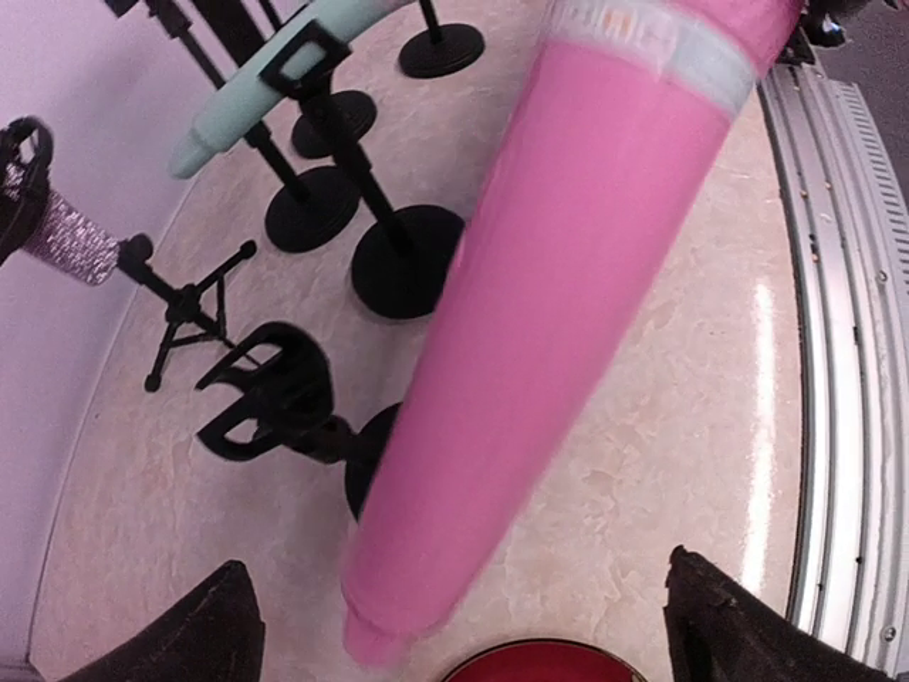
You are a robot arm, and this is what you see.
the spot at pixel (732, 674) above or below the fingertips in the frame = Below
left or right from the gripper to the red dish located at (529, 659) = Right
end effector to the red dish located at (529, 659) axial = 8.8 centimetres
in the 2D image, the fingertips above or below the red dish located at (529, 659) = Above
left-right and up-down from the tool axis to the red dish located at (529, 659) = Right by 4.4 centimetres; down by 20.4 centimetres
